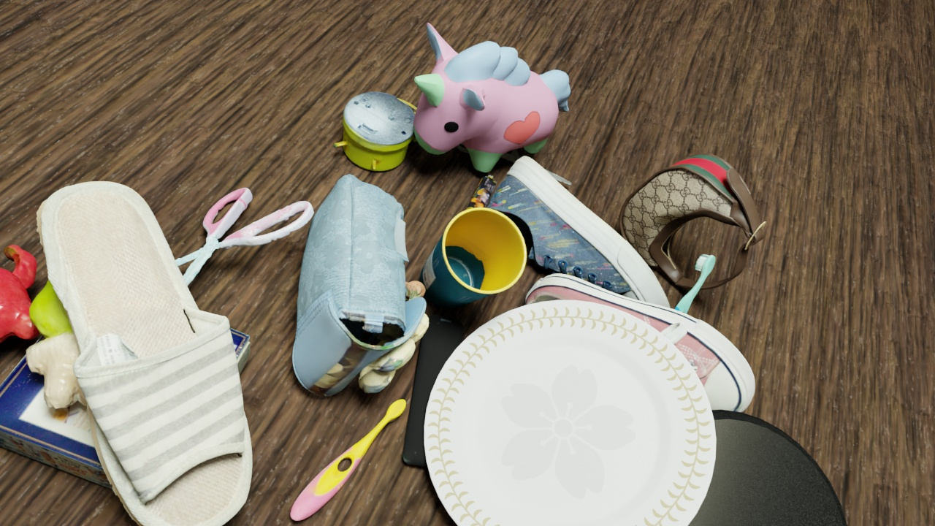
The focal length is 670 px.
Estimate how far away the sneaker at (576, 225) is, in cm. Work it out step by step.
Opposite edges: (511, 167), (669, 306)
Actual size across the line of sight ≈ 22.8 cm
Size in pixels = √((669 - 511)² + (306 - 167)²) = 210 px
Depth = focal length · actual size / size in pixels = 670 · 22.8 / 210 = 72.7 cm
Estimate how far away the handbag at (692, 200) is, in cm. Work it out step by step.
Opposite edges: (653, 175), (740, 273)
Actual size across the line of sight ≈ 14.2 cm
Size in pixels = √((740 - 653)² + (273 - 175)²) = 131 px
Depth = focal length · actual size / size in pixels = 670 · 14.2 / 131 = 72.6 cm
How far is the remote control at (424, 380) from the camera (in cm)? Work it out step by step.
Opposite edges: (448, 320), (406, 465)
Actual size across the line of sight ≈ 14.0 cm
Size in pixels = √((448 - 406)² + (465 - 320)²) = 151 px
Depth = focal length · actual size / size in pixels = 670 · 14.0 / 151 = 62.1 cm
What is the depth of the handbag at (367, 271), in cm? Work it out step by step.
Opposite edges: (352, 174), (332, 395)
Actual size across the line of sight ≈ 20.2 cm
Size in pixels = √((352 - 332)² + (395 - 174)²) = 222 px
Depth = focal length · actual size / size in pixels = 670 · 20.2 / 222 = 61.0 cm
